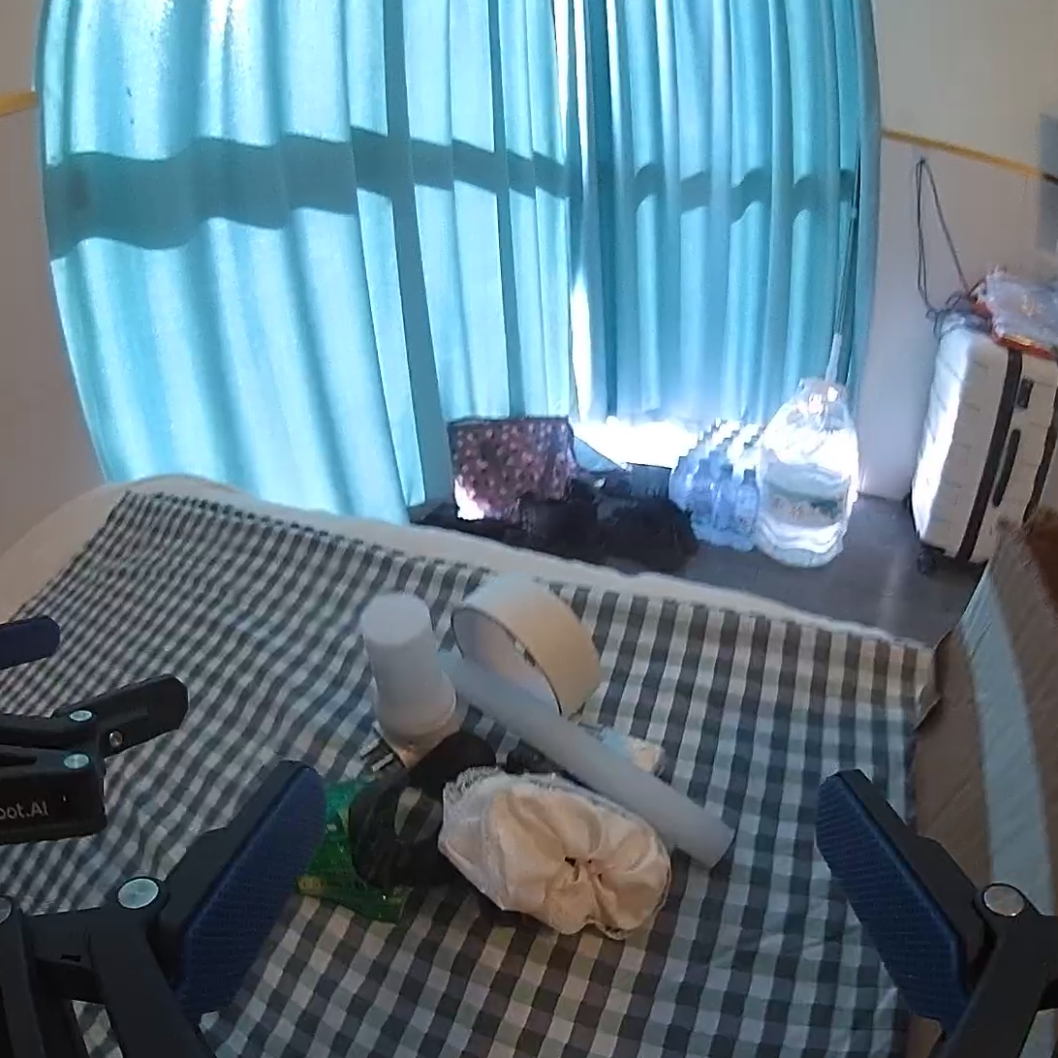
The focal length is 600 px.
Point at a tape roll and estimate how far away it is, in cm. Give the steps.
Pixel: (516, 626)
Edge pixels: (466, 600), (599, 677)
Size in the image = √((599 − 466)² + (677 − 600)²) = 154 px
Real size ≈ 7.2 cm
Distance from the camera = focal length × real size / size in the image = 600 × 7.2 / 154 = 28.1 cm
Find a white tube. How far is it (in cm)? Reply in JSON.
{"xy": [516, 709], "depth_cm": 28.8}
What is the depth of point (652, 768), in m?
0.27
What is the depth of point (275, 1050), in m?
0.18
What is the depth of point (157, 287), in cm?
62.5
